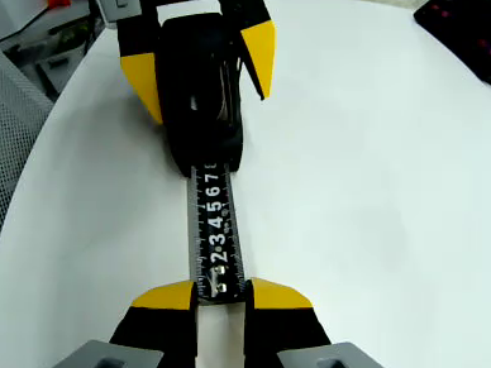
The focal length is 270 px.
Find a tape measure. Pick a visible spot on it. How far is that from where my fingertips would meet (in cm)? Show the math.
Where the fingertips would meet: at (228, 271), depth ≈ 12.5 cm
Tape measure: at (217, 269), depth ≈ 11.9 cm
Forward = object depth − fingertip depth = 11.9 − 12.5 = -0.6 cm
Right of the fingertips ≈ -0.6 cm
Down from the fingertips ≈ -0.4 cm
Straight-line distance = √(forward² + right² + down²) = √((-0.6)² + (-0.6)² + (-0.4)²) = 0.9 cm
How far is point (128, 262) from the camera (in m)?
0.14
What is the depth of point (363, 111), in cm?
19.9
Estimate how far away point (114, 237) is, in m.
0.15
